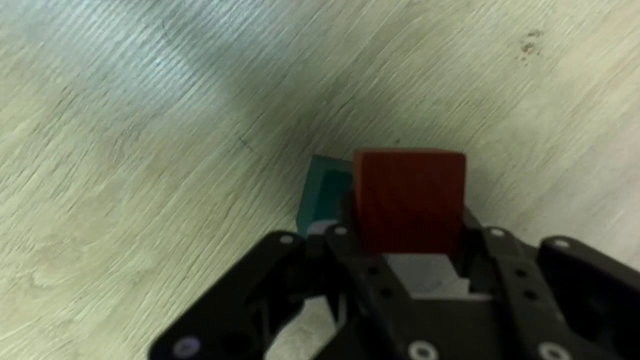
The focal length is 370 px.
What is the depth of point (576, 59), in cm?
25.9
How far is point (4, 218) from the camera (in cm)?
21.8
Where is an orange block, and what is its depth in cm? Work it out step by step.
Pixel: (407, 179)
Opposite edges: (408, 252), (409, 149)
Size in the image = √((409 - 408)² + (252 - 149)²) = 103 px
Real size ≈ 4.0 cm
Distance from the camera = focal length · real size / size in the image = 370 · 4.0 / 103 = 14.4 cm
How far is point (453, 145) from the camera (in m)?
0.258
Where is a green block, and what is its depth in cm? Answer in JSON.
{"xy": [330, 178], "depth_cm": 20.8}
